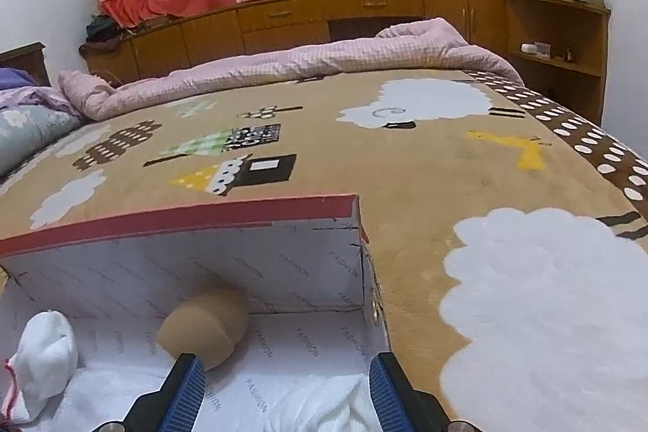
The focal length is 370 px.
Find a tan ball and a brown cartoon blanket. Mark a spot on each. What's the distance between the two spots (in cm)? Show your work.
Tan ball: pixel (206, 334), depth: about 18.2 cm
Brown cartoon blanket: pixel (555, 331), depth: about 18.1 cm
Difference in the image plane: about 20.9 cm
Depth difference = 18.2 - 18.1 = 0.1 cm
Total distance = sqrt(difference in the image plane^2 + depth difference^2) = sqrt(20.9^2 + 0.1^2) = 20.9 cm
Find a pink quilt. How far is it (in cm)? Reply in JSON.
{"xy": [318, 54], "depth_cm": 87.9}
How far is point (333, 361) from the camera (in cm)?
19.8
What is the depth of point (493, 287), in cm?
22.1
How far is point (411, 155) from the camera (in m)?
0.402
